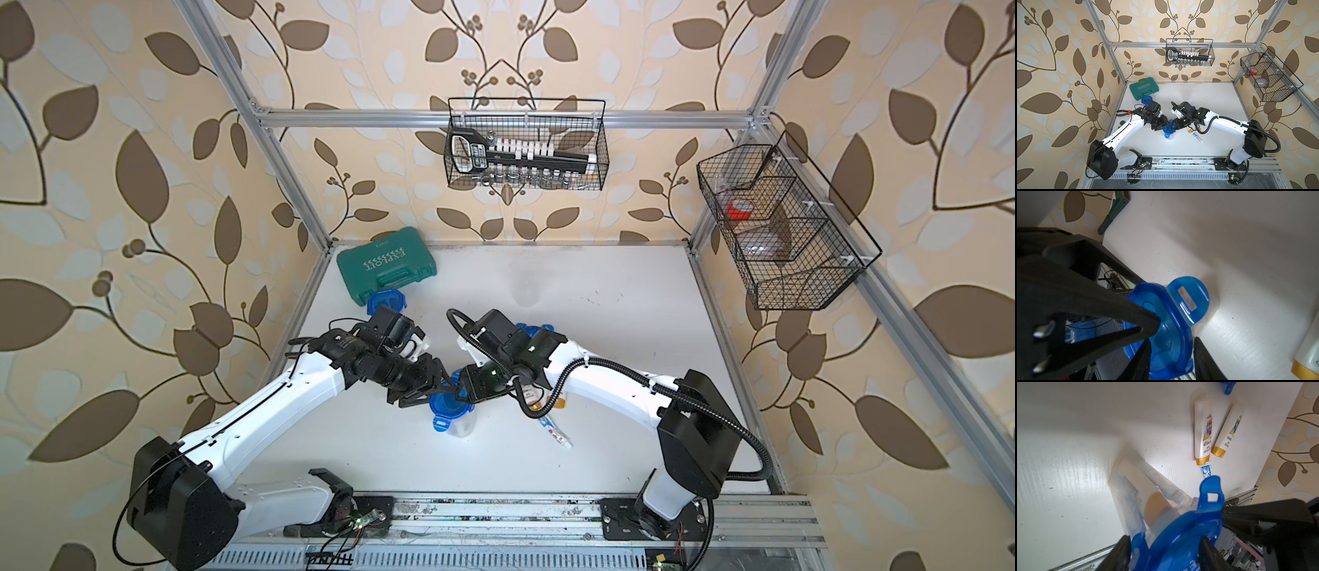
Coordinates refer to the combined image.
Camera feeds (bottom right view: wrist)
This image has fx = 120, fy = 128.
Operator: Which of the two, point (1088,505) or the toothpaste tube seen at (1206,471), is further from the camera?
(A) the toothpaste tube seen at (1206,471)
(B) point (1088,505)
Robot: A
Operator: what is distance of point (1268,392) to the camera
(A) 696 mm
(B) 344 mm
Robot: B
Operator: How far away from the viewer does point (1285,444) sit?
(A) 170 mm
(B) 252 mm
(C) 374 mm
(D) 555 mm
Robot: D
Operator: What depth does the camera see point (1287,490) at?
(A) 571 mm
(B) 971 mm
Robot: A
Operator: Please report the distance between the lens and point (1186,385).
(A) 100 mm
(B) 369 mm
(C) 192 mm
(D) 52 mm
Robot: C
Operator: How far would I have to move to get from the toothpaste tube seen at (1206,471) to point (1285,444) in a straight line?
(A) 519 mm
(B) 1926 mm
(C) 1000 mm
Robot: A
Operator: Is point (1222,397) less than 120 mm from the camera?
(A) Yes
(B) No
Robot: B
